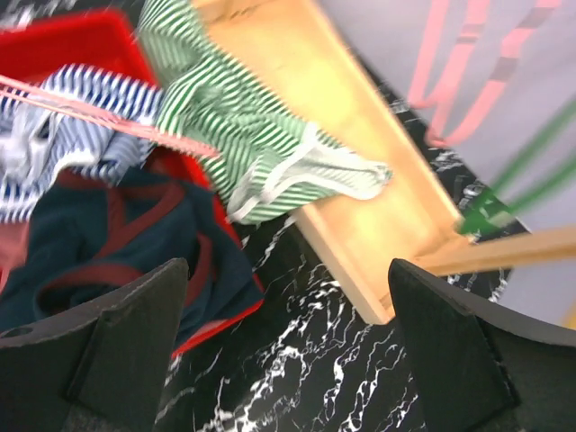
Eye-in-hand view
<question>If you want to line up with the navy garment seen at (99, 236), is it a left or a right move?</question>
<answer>Left.</answer>
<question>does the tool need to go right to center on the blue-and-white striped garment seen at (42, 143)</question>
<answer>No.</answer>
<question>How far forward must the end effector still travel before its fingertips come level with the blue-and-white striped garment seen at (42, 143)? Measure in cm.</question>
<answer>22.5 cm.</answer>
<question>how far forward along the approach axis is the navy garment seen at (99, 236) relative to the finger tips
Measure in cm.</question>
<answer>12.9 cm.</answer>
